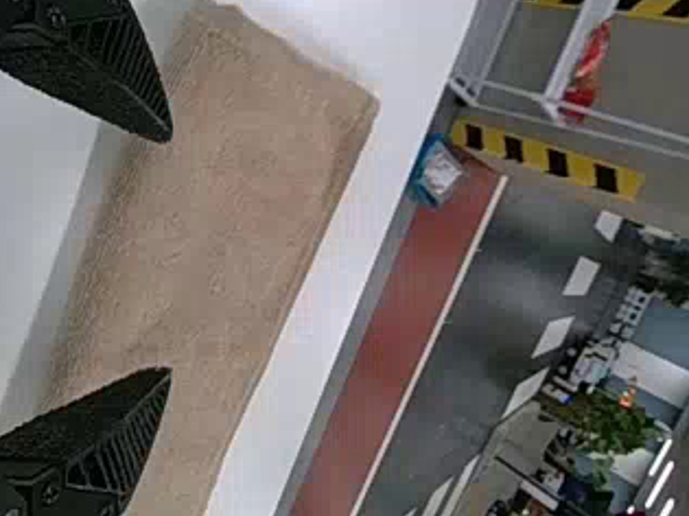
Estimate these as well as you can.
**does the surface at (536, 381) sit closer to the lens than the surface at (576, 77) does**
no

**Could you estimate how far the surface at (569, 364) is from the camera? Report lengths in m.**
8.75m

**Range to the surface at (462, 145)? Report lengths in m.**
2.11m

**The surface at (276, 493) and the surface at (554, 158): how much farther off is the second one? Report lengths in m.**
1.34m

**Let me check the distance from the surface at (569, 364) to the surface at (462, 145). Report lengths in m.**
8.01m

